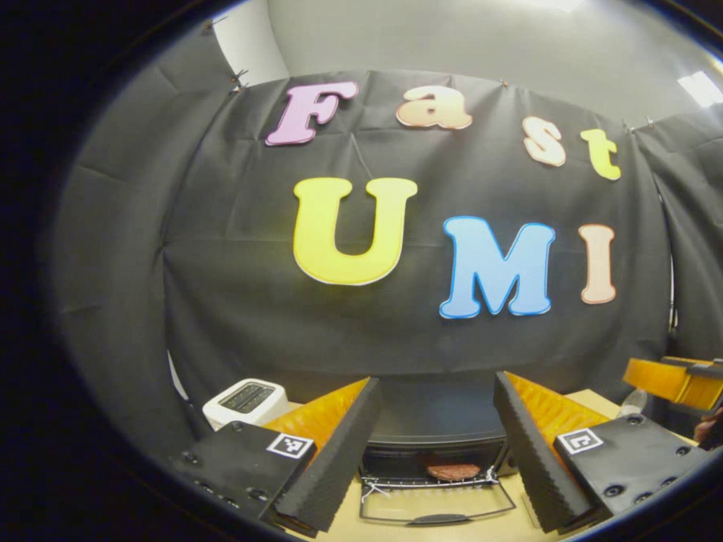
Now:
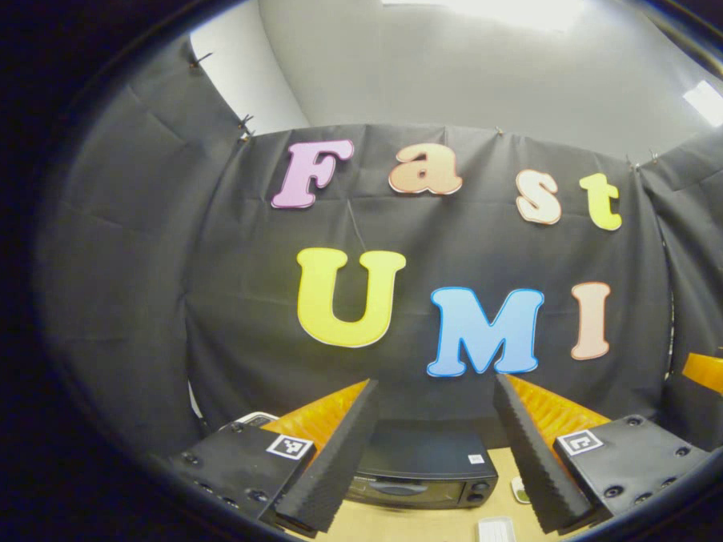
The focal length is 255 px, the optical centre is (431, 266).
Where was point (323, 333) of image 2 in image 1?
[323, 270]
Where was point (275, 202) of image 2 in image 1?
[270, 140]
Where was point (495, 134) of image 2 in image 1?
[500, 85]
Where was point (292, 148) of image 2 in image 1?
[291, 91]
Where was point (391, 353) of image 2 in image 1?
[401, 292]
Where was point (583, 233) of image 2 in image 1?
[587, 178]
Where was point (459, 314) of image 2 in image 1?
[473, 245]
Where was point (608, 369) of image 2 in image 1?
[615, 318]
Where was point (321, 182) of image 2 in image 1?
[322, 118]
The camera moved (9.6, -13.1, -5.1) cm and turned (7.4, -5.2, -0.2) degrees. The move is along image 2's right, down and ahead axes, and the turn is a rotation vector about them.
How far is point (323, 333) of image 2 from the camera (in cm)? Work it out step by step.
In image 1: (323, 270)
Lens distortion: too large to triangulate
Depth by eye ≈ 69.6 cm
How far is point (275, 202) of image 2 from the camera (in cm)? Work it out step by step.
In image 1: (270, 140)
Lens distortion: too large to triangulate
Depth by eye ≈ 78.8 cm
